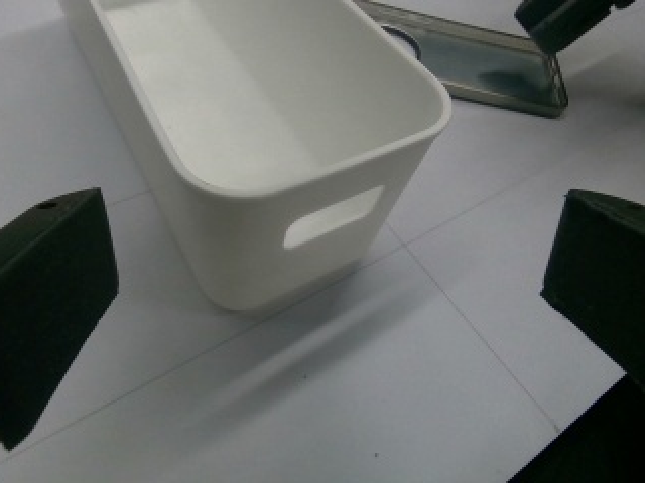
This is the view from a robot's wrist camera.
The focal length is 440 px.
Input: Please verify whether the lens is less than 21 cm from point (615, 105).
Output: No
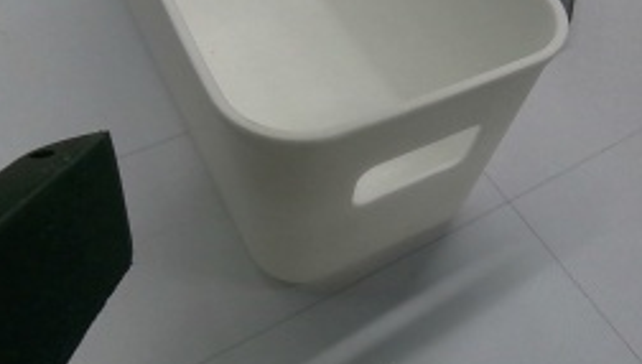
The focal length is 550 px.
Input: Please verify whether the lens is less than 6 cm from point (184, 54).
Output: No
